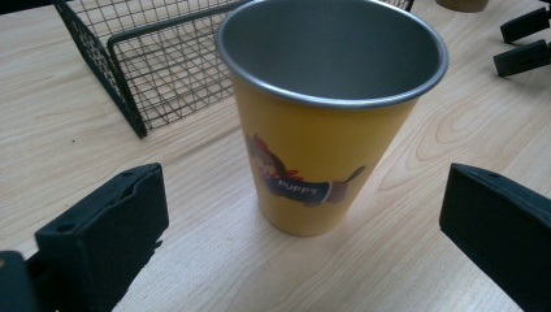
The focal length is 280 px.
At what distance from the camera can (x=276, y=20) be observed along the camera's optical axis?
13.1 cm

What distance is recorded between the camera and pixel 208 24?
1.159 feet

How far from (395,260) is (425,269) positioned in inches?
0.68

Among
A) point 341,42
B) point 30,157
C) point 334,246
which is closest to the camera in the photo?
point 341,42

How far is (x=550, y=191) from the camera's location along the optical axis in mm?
202

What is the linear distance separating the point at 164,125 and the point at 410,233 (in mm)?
200

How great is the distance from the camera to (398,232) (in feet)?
0.59

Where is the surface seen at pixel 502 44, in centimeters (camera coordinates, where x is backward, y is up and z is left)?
(-34.0, 13.5, -27.5)

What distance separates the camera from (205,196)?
0.626 ft

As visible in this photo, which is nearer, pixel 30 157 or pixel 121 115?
pixel 30 157

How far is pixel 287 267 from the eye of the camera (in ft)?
0.53

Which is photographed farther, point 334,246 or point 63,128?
point 63,128

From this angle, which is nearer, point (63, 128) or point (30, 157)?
point (30, 157)

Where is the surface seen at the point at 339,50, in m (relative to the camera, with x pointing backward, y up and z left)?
(-0.146, 0.055, -0.033)

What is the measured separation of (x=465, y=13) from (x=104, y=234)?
50.4 centimetres

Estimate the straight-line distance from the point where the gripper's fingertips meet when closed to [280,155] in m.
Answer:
0.01

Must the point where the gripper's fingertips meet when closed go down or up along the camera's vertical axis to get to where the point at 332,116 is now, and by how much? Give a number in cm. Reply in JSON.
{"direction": "up", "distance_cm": 1.9}

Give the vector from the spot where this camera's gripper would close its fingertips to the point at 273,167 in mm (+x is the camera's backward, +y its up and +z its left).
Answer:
(-6, 3, 10)

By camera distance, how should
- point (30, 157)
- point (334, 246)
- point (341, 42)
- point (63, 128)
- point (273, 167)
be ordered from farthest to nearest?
point (63, 128) → point (30, 157) → point (334, 246) → point (341, 42) → point (273, 167)

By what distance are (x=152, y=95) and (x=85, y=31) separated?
3.18 inches

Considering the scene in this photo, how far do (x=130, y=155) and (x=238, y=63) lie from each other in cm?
13.6

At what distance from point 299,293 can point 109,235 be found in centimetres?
11.9

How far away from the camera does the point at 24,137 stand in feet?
0.72

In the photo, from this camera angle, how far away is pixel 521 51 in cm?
26.7

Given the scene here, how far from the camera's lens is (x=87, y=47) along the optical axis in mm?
232

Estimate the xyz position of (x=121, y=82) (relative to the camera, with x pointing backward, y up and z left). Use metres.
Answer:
(-0.182, 0.048, 0.100)

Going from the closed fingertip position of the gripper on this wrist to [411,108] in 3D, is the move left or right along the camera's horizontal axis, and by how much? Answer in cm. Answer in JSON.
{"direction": "right", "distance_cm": 3.7}
